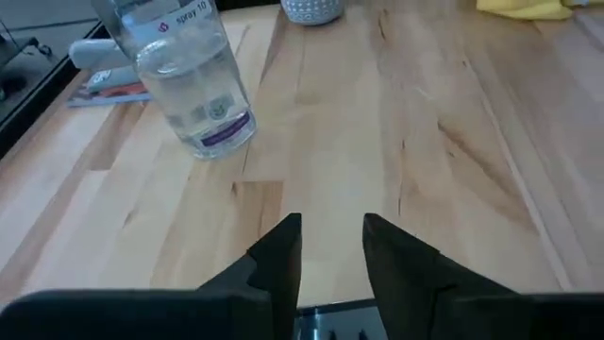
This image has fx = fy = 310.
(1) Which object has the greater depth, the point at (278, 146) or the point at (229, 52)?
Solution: point at (278, 146)
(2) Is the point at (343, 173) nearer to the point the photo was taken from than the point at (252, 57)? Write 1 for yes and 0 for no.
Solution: 1
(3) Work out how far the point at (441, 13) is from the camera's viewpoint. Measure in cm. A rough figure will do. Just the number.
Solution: 41
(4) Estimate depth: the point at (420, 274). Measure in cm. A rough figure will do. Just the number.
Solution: 6
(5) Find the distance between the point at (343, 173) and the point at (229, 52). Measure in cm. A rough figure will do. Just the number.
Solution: 14
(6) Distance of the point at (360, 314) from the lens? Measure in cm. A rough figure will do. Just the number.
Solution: 20
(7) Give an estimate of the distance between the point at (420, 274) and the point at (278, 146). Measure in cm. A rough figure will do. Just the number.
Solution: 24
